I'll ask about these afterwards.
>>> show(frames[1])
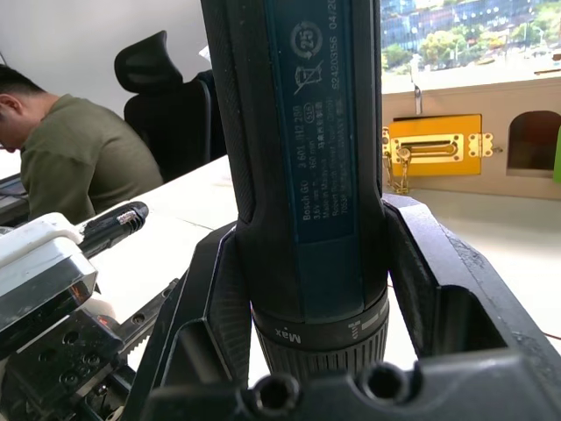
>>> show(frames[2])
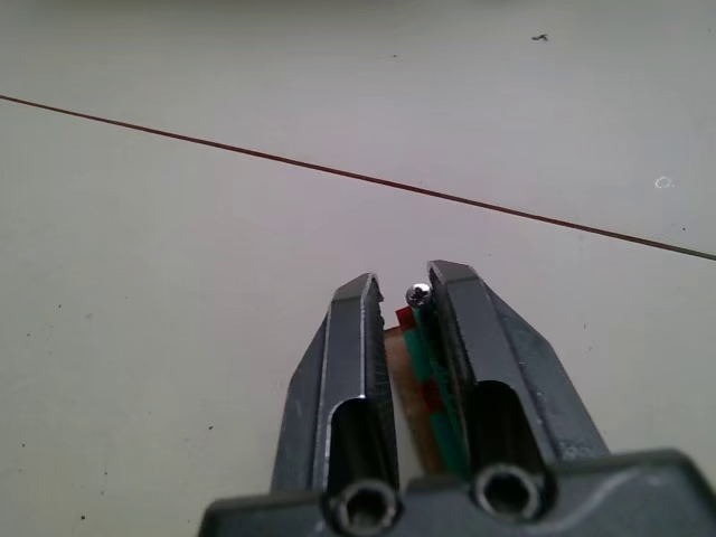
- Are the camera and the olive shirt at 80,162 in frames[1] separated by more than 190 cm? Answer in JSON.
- {"value": false}
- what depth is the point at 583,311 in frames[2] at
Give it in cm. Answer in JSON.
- {"value_cm": 12.5}
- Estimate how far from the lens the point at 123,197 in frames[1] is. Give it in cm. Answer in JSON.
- {"value_cm": 86.0}
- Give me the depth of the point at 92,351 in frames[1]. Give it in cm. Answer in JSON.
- {"value_cm": 13.0}
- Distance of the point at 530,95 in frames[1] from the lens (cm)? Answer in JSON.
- {"value_cm": 26.3}
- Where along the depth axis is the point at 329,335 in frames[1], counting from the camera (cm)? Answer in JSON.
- {"value_cm": 8.1}
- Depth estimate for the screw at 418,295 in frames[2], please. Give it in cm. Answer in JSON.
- {"value_cm": 9.9}
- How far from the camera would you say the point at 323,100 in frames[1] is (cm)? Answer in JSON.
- {"value_cm": 6.3}
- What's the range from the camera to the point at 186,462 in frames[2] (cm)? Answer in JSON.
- {"value_cm": 11.4}
